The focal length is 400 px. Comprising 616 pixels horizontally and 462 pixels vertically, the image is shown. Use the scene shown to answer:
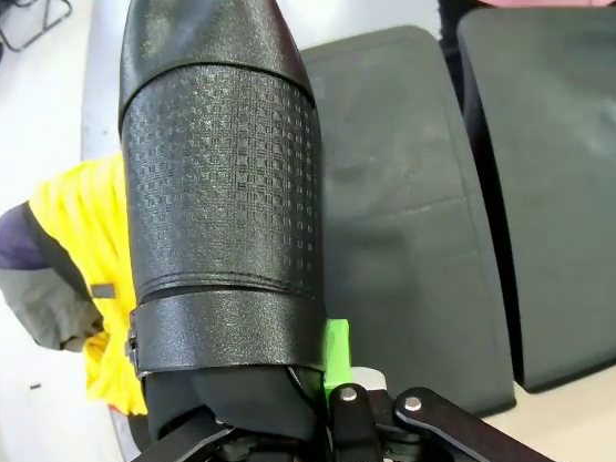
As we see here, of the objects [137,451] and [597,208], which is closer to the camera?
[597,208]

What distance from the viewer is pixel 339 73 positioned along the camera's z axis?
0.730 ft

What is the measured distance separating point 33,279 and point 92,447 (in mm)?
1123

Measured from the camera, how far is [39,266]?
59.1cm

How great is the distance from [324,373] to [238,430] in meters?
0.031

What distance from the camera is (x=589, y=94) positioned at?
8.13 inches

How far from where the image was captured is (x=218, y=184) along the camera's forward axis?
99 mm

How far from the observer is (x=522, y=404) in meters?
0.278

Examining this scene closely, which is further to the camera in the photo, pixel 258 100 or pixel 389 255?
pixel 389 255

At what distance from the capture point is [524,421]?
0.275m

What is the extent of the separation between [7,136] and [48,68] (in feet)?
1.373

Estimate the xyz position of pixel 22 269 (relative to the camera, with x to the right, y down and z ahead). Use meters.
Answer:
(-0.502, 0.066, 0.580)

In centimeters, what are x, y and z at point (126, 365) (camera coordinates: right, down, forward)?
(-35.2, 25.7, 69.5)

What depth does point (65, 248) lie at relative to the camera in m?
0.580

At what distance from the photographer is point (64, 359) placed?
138.0cm

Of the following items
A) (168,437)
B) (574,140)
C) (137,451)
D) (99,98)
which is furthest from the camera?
(99,98)

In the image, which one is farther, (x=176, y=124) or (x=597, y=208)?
(x=597, y=208)

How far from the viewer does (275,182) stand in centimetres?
10.4

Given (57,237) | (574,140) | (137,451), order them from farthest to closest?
(137,451) > (57,237) > (574,140)

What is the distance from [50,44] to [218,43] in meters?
2.325

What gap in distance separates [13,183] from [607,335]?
85.29 inches

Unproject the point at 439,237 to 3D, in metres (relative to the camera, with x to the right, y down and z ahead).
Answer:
(0.076, 0.004, 0.224)

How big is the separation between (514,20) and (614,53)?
80 millimetres
